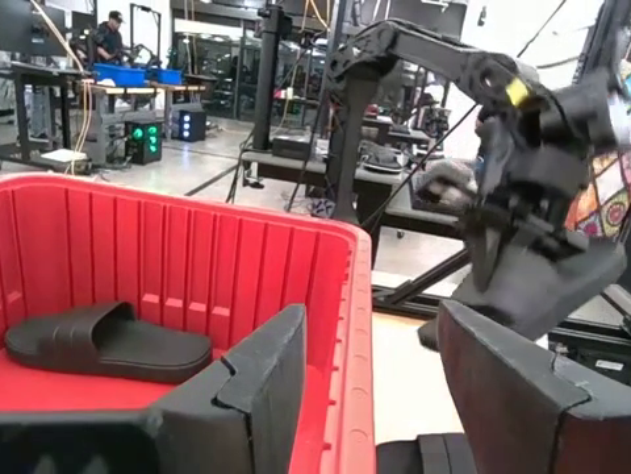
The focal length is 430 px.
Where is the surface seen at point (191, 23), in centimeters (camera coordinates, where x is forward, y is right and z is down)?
(542.4, -156.5, -269.8)

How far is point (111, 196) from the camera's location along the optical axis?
1.752 ft

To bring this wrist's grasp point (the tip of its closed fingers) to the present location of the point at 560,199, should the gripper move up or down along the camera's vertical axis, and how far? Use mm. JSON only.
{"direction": "up", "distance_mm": 56}

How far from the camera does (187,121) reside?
5581 mm

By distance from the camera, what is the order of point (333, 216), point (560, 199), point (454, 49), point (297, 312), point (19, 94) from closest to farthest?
point (297, 312) → point (560, 199) → point (454, 49) → point (333, 216) → point (19, 94)

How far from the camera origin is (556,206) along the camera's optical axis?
402mm

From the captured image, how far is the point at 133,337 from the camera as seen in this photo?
52.8 cm

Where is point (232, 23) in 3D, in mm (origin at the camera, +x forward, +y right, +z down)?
(5412, -1050, -2698)

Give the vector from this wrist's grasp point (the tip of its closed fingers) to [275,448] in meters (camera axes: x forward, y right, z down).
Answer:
(-0.036, -0.021, 0.016)

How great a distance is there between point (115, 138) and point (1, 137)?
1.118 m

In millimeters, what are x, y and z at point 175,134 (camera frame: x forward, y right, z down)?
(5605, -1817, -1325)

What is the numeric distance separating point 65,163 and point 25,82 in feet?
2.323

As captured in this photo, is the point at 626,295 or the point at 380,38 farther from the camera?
the point at 626,295

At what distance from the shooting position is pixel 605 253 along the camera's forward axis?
40.7cm

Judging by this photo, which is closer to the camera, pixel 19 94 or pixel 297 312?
pixel 297 312

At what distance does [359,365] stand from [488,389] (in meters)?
0.180

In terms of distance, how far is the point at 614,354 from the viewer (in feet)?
2.334

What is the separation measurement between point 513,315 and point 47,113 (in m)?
4.606

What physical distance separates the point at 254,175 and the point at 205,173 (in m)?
3.390

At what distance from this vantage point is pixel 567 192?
1.278 ft

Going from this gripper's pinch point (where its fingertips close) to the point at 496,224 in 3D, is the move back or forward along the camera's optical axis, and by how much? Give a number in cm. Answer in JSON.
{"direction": "forward", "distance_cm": 29.5}

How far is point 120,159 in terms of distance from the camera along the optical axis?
14.417 ft

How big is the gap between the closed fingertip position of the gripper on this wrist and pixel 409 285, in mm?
637

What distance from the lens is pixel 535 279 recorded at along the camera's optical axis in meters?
0.388

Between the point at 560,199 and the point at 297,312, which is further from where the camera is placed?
the point at 560,199

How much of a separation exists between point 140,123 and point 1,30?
1360 mm

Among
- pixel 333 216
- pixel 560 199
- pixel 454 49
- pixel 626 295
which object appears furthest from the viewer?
pixel 626 295
